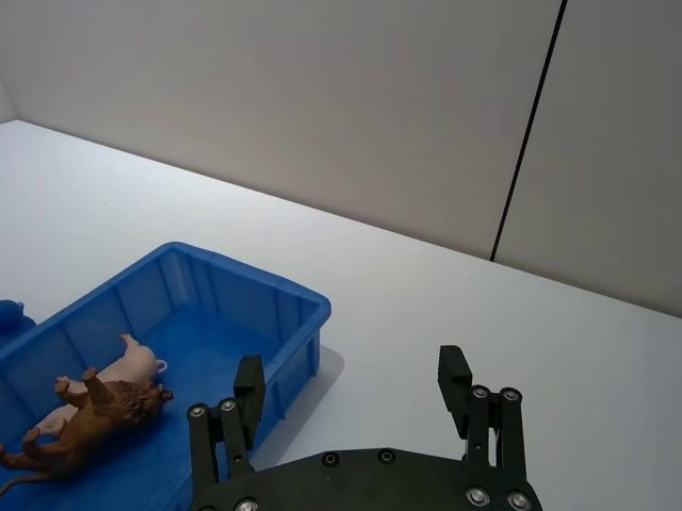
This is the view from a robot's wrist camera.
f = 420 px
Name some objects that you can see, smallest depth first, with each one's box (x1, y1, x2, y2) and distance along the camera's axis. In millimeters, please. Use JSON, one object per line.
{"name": "brown lion figurine", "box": [0, 368, 173, 497], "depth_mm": 283}
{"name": "blue plastic object", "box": [0, 243, 330, 511], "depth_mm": 411}

